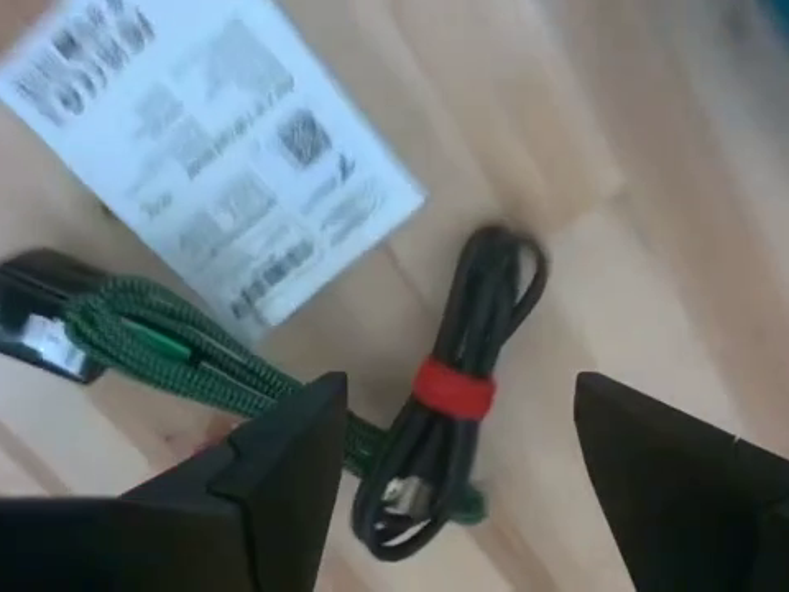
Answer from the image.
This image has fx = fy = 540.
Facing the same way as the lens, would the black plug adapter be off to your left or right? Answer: left
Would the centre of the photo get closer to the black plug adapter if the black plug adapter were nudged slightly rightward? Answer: yes
